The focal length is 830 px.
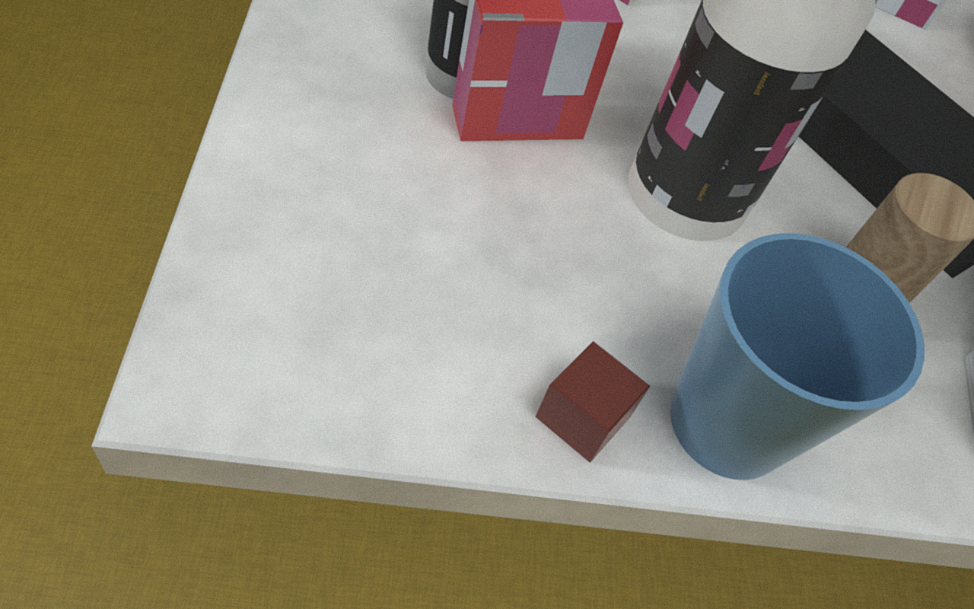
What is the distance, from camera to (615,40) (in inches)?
15.96

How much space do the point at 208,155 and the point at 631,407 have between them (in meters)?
0.240

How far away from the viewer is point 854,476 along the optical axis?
0.364 m

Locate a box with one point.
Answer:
(533,68)

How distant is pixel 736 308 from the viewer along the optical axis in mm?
344

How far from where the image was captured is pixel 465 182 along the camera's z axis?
1.403 ft

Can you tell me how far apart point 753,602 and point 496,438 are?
0.815m

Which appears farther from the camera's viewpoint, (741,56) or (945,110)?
(945,110)

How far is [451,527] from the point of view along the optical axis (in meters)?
1.020

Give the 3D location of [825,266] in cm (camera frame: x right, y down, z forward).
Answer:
(13.3, -1.5, 32.7)

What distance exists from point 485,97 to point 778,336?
0.604 ft

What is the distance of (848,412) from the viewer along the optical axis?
0.919 ft

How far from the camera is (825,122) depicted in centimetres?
47.1

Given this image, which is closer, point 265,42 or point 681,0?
point 265,42

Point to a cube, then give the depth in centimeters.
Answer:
[591, 400], 33.0 centimeters

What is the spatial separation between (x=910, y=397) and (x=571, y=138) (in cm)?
21.5

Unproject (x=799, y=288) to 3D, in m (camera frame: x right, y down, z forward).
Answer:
(0.127, -0.006, 0.337)

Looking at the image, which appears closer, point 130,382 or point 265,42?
point 130,382

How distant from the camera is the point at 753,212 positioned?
1.471 feet
